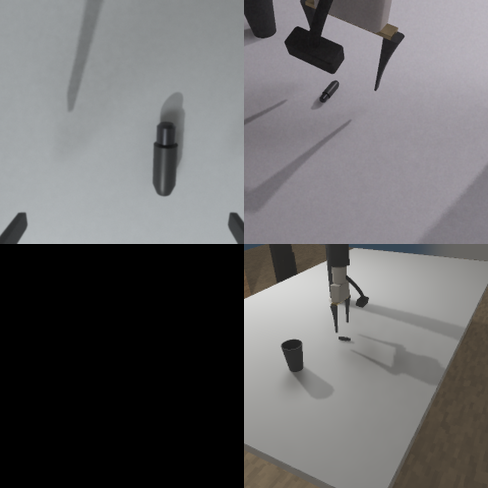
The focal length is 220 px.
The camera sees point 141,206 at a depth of 16 cm.
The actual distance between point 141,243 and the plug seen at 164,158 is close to 8 cm.
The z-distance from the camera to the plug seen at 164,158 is 14 cm.
